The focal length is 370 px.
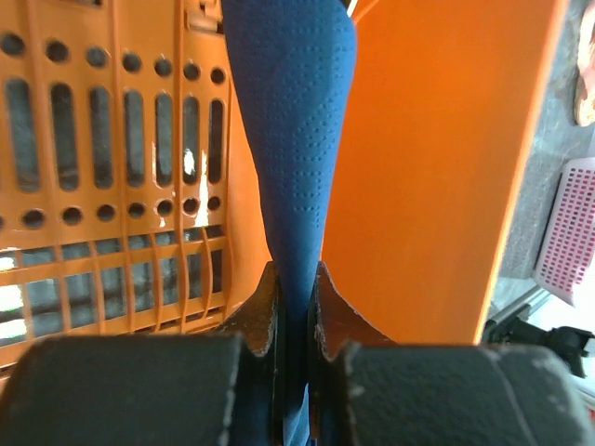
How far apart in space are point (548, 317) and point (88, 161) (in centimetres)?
118.3

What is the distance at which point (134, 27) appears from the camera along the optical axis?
0.178 meters

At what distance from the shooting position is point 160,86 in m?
0.194

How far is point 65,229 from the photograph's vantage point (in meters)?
0.185

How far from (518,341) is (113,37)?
866mm

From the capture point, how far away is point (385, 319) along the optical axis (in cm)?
21.6

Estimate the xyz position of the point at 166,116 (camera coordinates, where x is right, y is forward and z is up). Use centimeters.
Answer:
(-7.5, 20.1, 6.0)

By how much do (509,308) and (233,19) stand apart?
2.857 feet

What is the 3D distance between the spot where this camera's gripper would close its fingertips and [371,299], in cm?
8.9

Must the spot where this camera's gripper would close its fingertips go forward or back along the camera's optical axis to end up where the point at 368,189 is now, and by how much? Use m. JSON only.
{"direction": "forward", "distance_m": 0.065}

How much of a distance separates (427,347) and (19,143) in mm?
198

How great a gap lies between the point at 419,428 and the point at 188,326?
0.235m

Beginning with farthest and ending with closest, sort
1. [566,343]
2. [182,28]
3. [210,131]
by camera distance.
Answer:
[566,343], [210,131], [182,28]

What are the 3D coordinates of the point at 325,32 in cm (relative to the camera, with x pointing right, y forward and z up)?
(0.4, 7.1, 3.8)

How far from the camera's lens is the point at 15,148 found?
164 mm

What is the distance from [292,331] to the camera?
0.104 meters

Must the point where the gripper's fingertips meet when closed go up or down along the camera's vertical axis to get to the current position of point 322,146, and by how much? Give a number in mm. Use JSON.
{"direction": "up", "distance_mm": 36}

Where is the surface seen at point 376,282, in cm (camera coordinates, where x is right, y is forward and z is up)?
(4.4, 21.8, -3.5)

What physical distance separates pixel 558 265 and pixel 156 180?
839 mm

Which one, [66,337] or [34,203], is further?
[34,203]

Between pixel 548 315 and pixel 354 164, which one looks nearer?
pixel 354 164

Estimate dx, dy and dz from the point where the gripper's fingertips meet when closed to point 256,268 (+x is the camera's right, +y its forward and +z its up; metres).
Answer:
(-0.033, 0.117, -0.014)

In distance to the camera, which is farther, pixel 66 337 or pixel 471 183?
pixel 471 183

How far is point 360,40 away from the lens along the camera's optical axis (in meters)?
0.204

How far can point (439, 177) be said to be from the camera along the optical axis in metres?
0.180

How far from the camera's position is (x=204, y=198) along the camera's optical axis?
8.99 inches

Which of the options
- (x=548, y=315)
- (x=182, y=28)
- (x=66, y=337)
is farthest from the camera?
(x=548, y=315)
